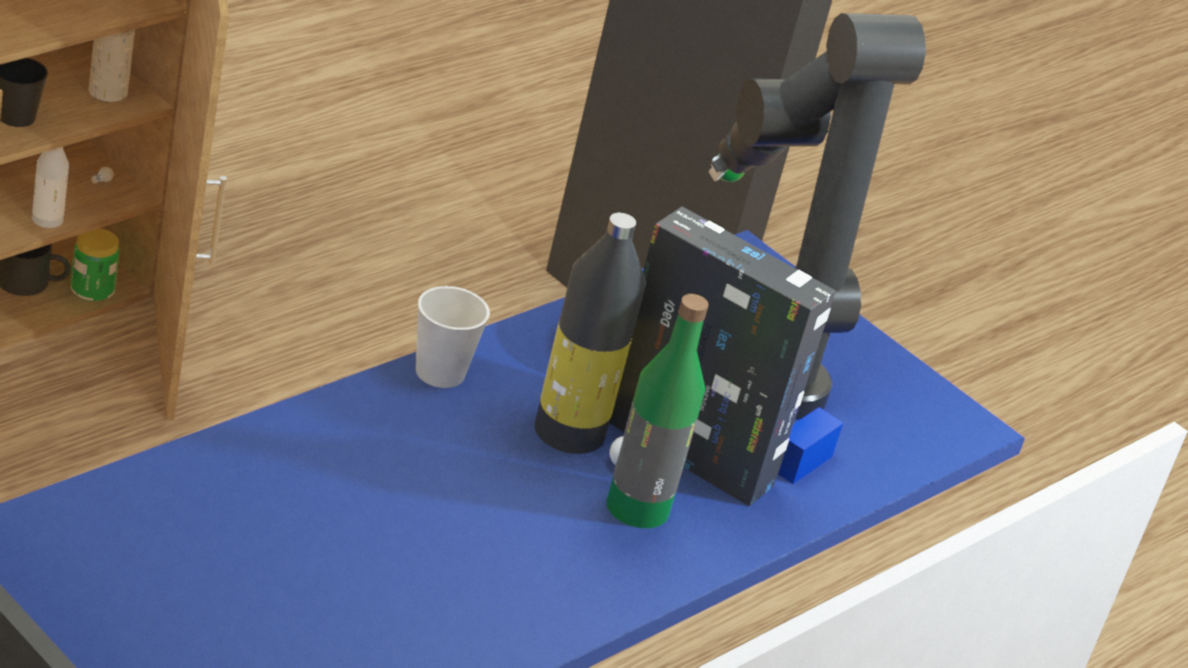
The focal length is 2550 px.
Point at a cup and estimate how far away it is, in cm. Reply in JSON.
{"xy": [448, 334], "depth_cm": 305.2}
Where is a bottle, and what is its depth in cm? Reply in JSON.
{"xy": [592, 342], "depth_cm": 296.5}
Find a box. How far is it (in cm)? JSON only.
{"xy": [733, 347], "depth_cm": 296.4}
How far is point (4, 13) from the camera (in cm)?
412.2
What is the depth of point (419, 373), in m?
3.12
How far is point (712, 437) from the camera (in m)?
3.04
